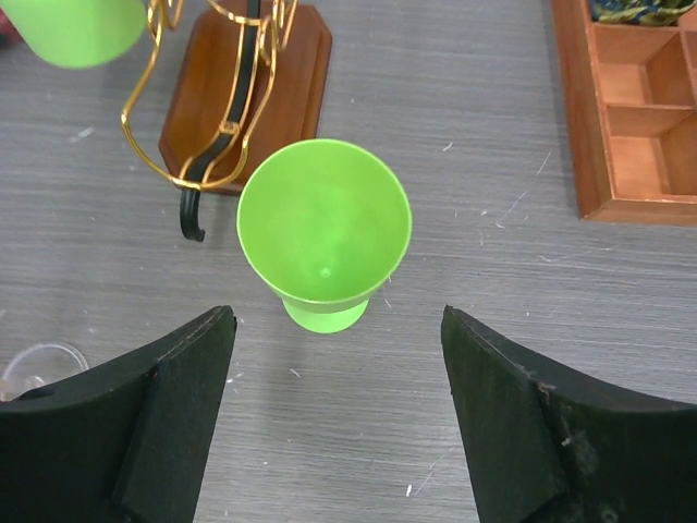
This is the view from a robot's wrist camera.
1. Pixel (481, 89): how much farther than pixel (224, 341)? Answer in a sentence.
Depth difference is 28.1 cm.
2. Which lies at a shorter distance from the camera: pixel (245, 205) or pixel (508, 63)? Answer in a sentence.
The nearer one is pixel (245, 205).
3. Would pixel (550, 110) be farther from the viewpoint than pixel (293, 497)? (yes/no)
Yes.
